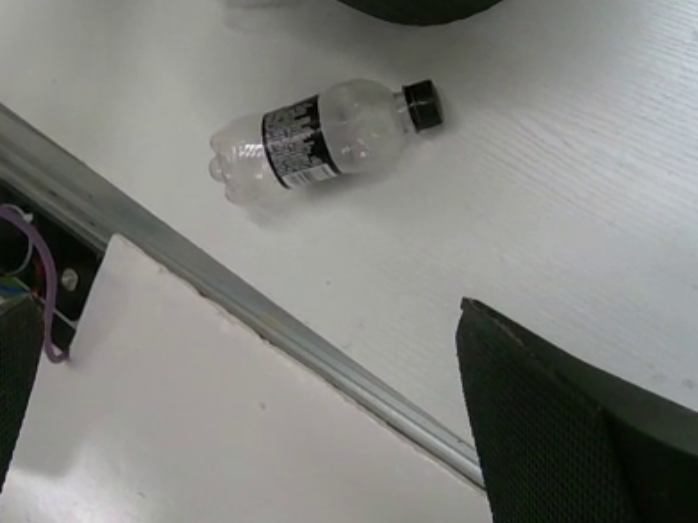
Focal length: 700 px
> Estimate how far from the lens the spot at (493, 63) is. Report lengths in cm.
Close to 45.0 cm.
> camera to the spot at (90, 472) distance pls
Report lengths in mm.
About 602 mm.
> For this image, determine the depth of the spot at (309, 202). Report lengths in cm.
It's 50.9 cm away.
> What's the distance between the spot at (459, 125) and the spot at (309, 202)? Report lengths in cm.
My estimate is 12.0 cm.
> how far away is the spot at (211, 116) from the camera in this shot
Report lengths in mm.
About 544 mm from the camera.
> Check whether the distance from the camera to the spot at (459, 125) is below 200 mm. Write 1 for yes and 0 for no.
0
